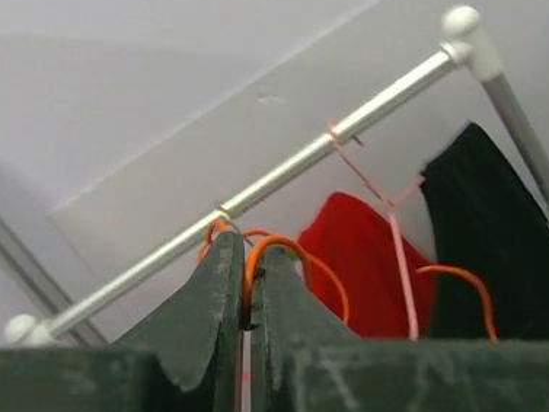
camera-to-spot at 428,268 distance - 58.5 cm
the spot at 364,163 depth from viewpoint - 80.2 cm
the spot at 522,72 distance to camera - 78.4 cm
